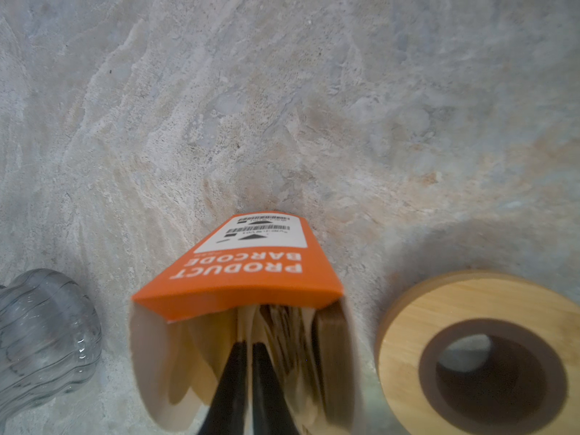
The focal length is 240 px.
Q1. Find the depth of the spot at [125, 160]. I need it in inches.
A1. ~7.1 inches

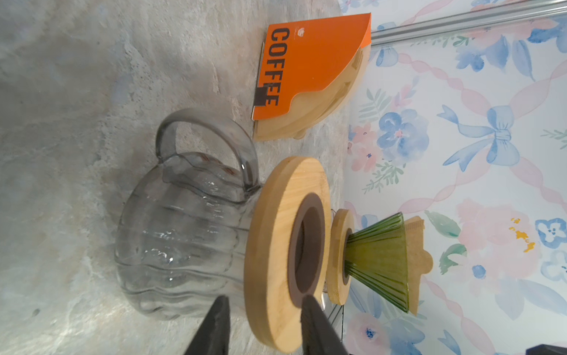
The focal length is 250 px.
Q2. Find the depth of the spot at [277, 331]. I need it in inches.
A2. ~4.6 inches

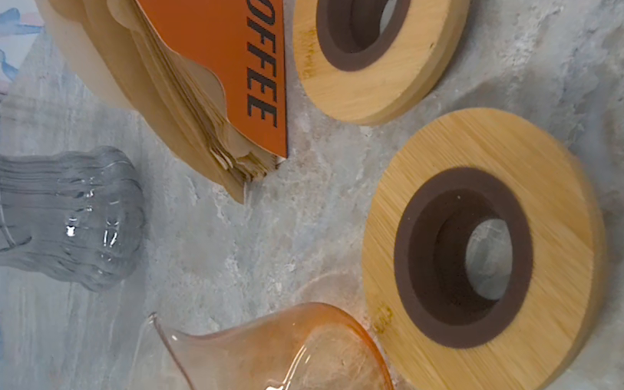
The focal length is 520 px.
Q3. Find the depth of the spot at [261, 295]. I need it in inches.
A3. ~12.6 inches

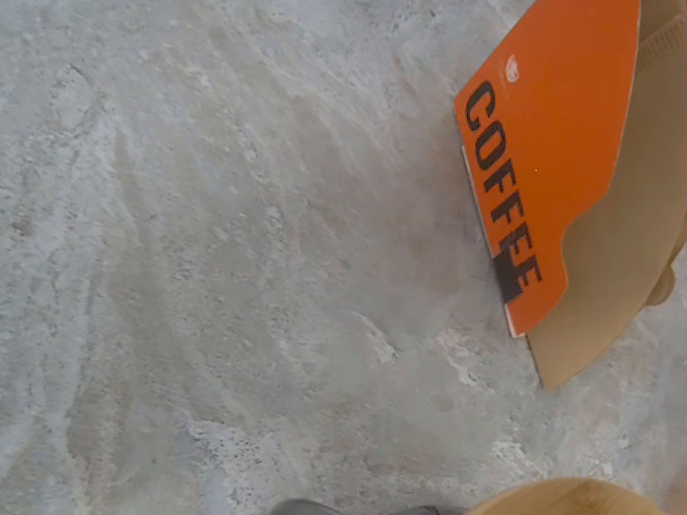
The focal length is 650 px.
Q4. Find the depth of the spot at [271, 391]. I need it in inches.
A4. ~10.1 inches

